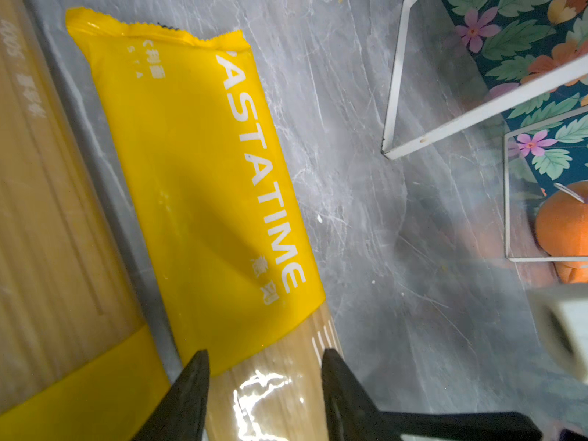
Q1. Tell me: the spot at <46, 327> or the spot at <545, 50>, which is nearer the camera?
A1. spot at <46, 327>

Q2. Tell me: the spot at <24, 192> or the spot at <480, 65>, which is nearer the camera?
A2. spot at <24, 192>

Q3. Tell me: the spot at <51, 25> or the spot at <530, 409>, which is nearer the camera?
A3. spot at <51, 25>

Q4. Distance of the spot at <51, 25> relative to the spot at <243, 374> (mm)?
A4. 169

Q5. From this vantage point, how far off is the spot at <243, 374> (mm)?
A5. 107

